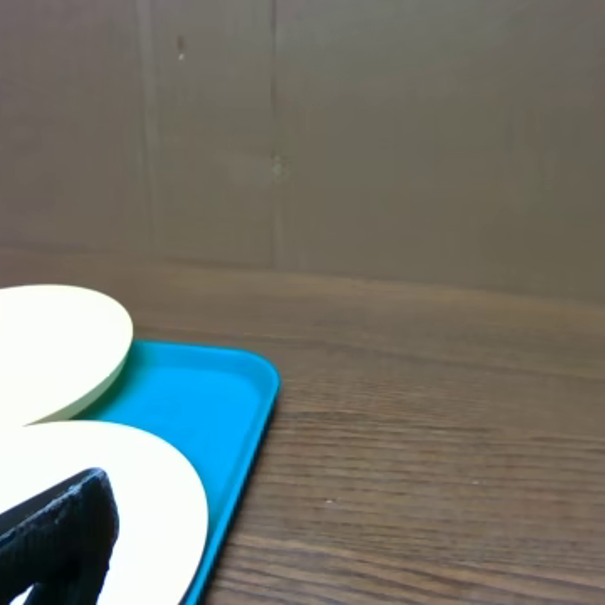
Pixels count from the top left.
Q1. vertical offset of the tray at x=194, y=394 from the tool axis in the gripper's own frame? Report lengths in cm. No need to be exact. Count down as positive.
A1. 16

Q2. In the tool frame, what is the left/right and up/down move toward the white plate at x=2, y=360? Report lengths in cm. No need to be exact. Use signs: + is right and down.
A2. [-29, 14]

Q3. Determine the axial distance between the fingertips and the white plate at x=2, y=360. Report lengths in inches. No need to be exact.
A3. 11

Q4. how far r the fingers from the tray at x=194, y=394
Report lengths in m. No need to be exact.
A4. 0.35

